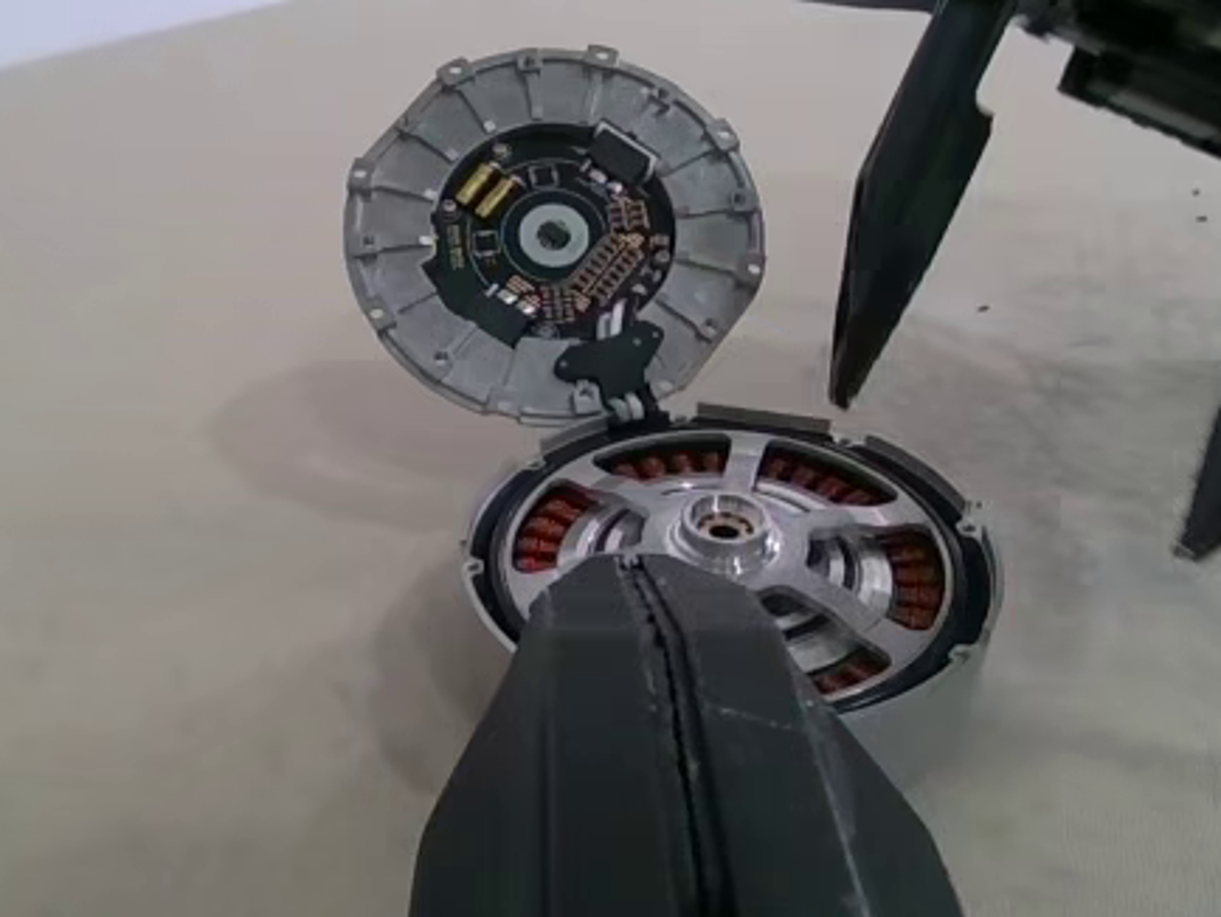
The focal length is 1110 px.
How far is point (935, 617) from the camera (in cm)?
17.9
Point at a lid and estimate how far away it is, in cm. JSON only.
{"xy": [555, 226], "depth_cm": 22.3}
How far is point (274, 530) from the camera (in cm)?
24.2
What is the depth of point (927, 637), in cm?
17.4
